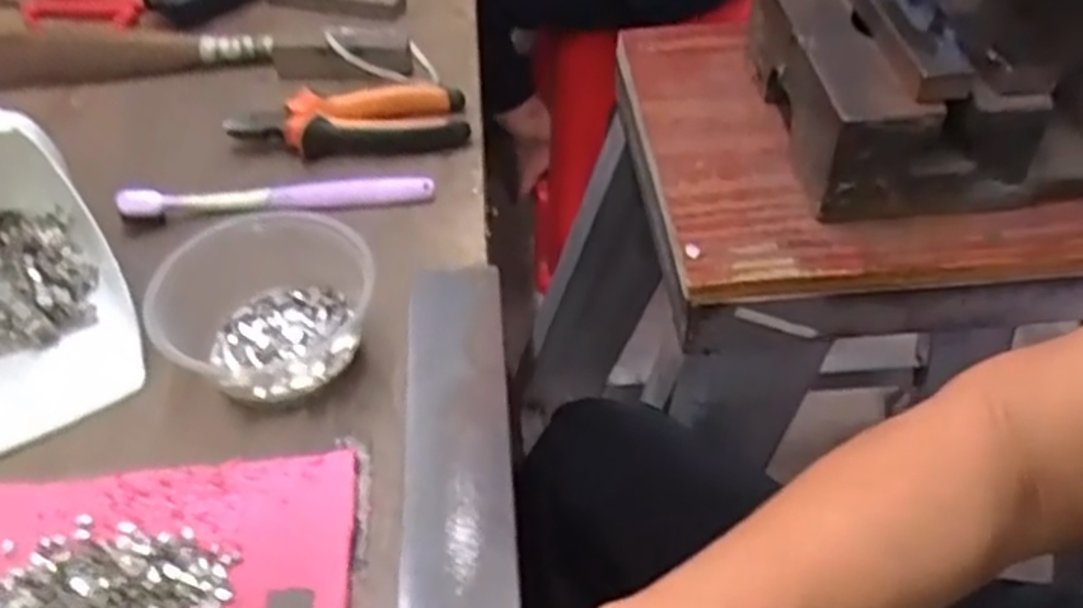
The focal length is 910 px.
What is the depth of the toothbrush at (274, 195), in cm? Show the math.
Edges: (115, 205), (435, 189)
Real span across the view: about 19.4 cm
Span in pixels = sqrt((435 - 115)^2 + (205 - 189)^2) = 320 px
Depth = focal length * real span / span in pixels = 910 * 19.4 / 320 = 55.2 cm
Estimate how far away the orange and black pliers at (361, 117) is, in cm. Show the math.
Edges: (224, 129), (465, 120)
Real span across the view: about 15.9 cm
Span in pixels = sqrt((465 - 224)^2 + (129 - 120)^2) = 241 px
Depth = focal length * real span / span in pixels = 910 * 15.9 / 241 = 60.0 cm
